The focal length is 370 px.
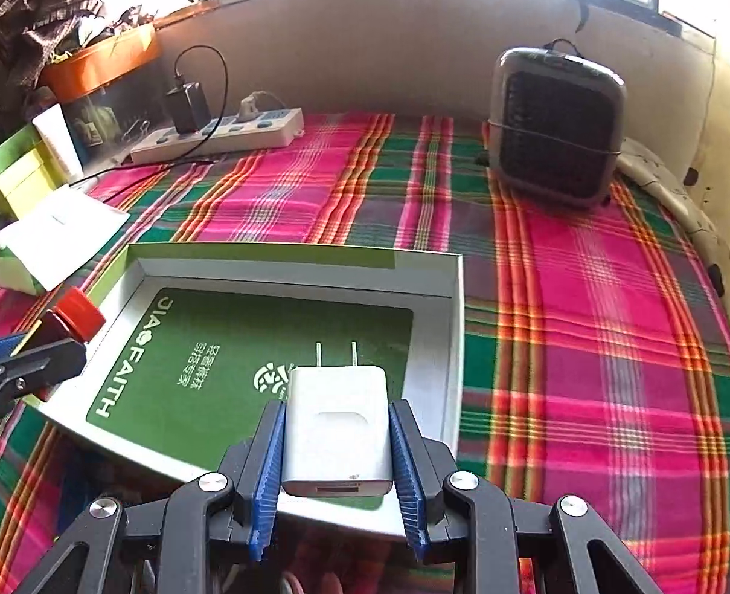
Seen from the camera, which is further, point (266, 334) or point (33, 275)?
point (33, 275)

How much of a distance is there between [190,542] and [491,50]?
540 mm

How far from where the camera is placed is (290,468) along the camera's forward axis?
9.7 cm

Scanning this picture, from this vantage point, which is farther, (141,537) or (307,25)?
(307,25)

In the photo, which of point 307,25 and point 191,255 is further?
point 307,25

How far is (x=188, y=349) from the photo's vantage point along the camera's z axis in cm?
21.2

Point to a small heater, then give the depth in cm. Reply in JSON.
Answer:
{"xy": [557, 127], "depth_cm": 25.3}

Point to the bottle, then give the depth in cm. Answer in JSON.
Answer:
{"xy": [73, 314], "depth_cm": 13.9}

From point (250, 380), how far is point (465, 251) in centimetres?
17.2

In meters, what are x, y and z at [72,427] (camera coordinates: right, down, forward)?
(-0.148, 0.065, 0.138)

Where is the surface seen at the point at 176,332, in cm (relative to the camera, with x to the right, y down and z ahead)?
(-12.5, 2.2, 22.3)

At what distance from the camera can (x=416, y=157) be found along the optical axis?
36.9cm

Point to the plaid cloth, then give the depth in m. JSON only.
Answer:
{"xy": [608, 335], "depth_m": 0.202}

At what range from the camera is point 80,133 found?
49.1 cm

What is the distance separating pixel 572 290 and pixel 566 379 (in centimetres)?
7.3

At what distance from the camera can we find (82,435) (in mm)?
136

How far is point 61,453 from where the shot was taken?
0.16m

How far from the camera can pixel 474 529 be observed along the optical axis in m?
0.06

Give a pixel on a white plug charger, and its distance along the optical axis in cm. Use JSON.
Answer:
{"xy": [337, 433], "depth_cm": 10.5}

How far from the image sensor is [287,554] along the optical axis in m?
0.13

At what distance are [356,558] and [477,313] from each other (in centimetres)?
15.4
